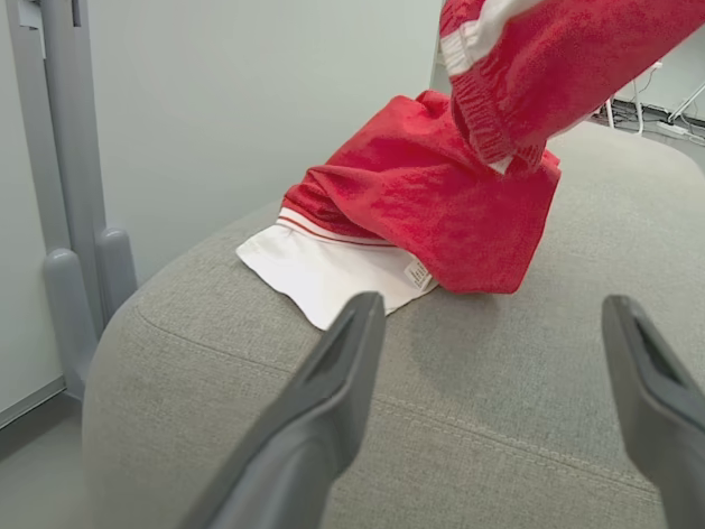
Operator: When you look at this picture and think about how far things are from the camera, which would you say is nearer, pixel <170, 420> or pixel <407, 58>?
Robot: pixel <170, 420>
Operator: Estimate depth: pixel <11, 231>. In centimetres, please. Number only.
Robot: 61.6
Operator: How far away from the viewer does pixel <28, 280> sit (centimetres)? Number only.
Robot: 64.8
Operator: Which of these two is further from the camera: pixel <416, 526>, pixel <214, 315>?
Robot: pixel <214, 315>
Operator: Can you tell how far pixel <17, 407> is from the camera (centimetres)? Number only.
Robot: 68.0
